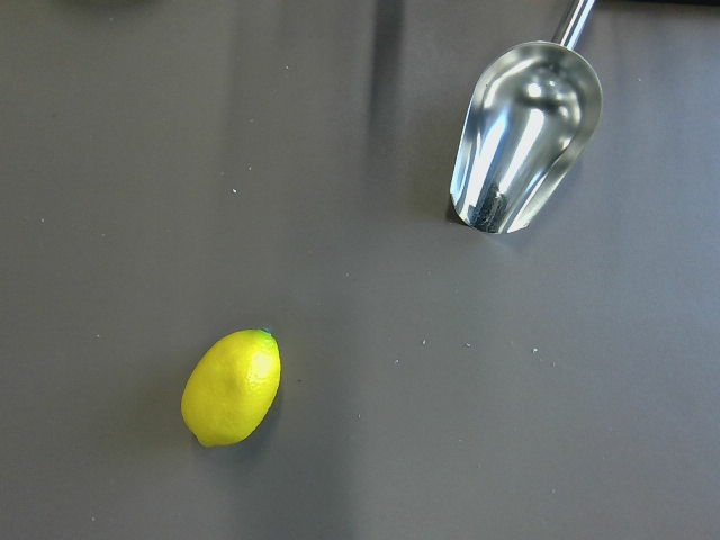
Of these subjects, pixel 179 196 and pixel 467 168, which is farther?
pixel 179 196

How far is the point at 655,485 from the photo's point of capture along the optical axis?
39.3 cm

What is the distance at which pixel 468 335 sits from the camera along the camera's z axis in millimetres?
415

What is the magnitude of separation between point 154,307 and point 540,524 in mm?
348

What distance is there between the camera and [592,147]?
1.420 feet

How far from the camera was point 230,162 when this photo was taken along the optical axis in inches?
17.51

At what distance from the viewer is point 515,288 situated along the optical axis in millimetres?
419

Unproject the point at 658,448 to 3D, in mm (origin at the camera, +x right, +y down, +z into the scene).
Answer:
(227, 138, 397)

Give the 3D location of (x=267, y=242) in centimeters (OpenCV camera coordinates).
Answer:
(-7.9, -2.2, 43.3)

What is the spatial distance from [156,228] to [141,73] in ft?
0.47

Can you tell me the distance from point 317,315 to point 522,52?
0.26 meters

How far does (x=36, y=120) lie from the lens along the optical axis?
1.501 ft

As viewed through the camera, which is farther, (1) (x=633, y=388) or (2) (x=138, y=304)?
(2) (x=138, y=304)

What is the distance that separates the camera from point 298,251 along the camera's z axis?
431mm

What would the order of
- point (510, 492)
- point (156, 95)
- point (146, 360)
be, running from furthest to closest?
point (156, 95)
point (146, 360)
point (510, 492)

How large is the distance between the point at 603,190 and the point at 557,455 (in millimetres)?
215

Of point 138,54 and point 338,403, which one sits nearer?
point 338,403

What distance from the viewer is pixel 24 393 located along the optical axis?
42.3 cm

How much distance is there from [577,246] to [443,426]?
18.0 centimetres

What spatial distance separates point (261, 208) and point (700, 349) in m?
0.37

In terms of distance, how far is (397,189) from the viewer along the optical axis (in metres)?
0.43

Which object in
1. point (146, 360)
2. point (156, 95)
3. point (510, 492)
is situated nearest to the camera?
point (510, 492)

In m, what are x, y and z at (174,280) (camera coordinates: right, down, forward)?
(-0.155, 0.010, 0.432)
